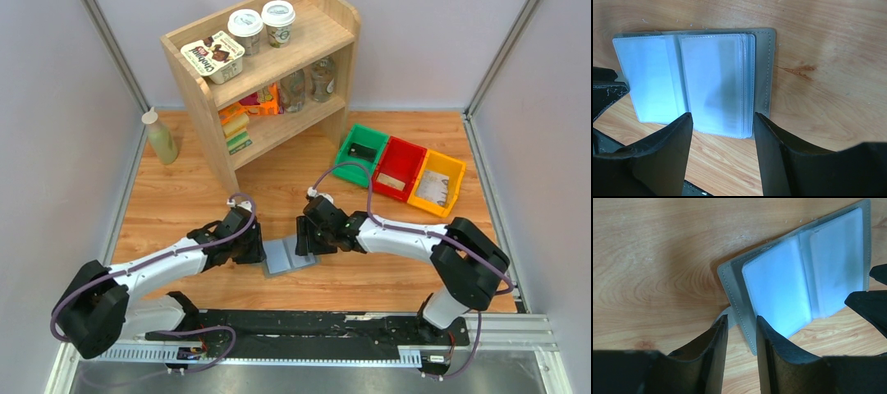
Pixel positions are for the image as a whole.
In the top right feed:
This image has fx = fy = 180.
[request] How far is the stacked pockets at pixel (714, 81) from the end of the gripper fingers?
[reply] about 3.1 cm
